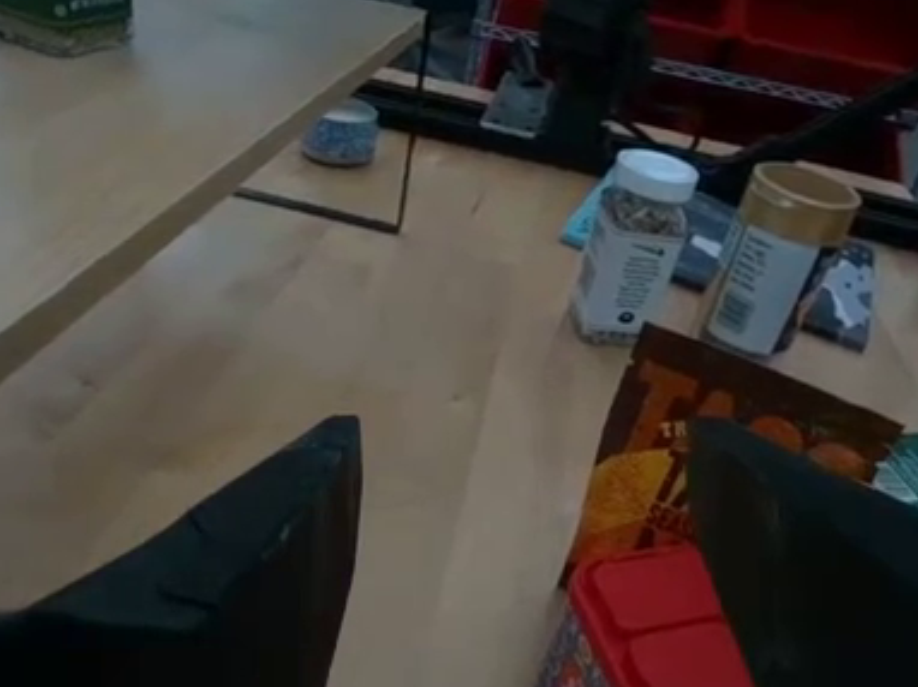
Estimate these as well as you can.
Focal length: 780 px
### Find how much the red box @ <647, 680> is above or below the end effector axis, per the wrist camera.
Down by 9.1 centimetres.

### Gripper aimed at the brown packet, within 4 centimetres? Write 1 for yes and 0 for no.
0

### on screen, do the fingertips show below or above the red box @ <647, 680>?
Above.

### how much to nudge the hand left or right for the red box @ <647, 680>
Right by 3.6 centimetres.

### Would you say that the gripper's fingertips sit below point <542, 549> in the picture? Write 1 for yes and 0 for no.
0.

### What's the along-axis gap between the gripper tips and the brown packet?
12.7 centimetres.

